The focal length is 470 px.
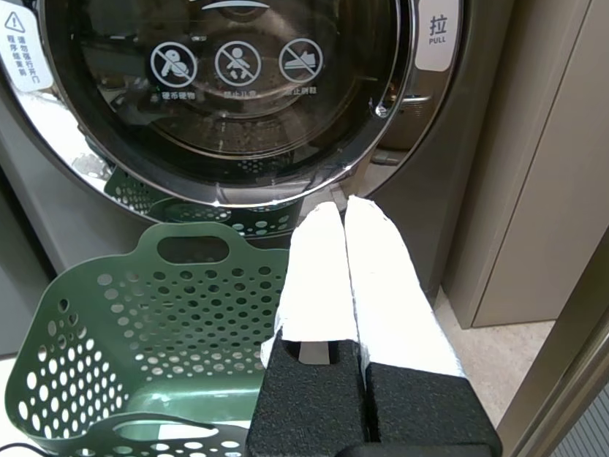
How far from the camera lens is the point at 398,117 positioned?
620 mm

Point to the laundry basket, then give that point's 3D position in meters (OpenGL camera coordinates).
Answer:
(74, 314), at (-0.330, -0.123, -0.679)

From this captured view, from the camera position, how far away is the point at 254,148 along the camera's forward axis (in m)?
0.63

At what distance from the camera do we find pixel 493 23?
0.57 m

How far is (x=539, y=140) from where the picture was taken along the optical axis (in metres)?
0.66

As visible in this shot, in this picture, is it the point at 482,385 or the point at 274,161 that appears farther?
the point at 482,385

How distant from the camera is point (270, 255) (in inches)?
26.80

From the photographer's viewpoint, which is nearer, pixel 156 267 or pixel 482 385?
pixel 156 267

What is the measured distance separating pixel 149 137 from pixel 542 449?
58.7 centimetres

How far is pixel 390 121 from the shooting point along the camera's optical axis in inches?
24.52

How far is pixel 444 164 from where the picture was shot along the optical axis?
692 millimetres

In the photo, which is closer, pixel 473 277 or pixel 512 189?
pixel 512 189

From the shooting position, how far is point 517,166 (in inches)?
27.05

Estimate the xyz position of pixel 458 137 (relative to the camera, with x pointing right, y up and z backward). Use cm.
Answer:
(21.7, 12.8, -66.9)

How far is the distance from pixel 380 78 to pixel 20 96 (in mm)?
433

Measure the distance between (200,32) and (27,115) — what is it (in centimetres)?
23.6

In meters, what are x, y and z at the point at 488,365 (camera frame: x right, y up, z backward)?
(0.350, -0.261, -0.894)

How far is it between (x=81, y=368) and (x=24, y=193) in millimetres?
264
